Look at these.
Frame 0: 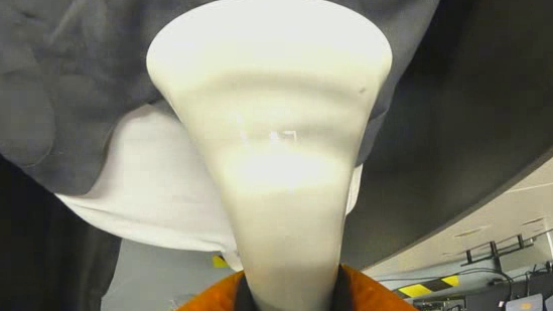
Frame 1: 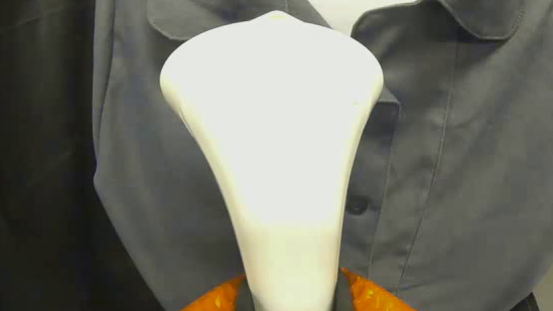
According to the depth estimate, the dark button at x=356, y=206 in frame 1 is 24.9 cm from the camera.
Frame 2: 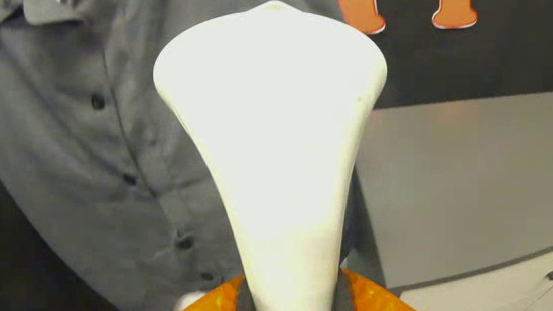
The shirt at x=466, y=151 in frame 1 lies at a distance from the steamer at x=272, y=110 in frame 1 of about 16.9 cm.
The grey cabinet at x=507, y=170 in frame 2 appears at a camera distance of 37.0 cm.
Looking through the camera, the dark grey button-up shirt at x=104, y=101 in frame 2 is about 30.3 cm away.
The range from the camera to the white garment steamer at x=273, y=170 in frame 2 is 12.6 cm.
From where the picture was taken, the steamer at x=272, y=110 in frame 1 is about 12.8 cm away.
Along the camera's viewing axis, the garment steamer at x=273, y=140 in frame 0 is 12.1 cm out.
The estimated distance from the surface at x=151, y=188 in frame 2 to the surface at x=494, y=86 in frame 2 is 121.0 cm.
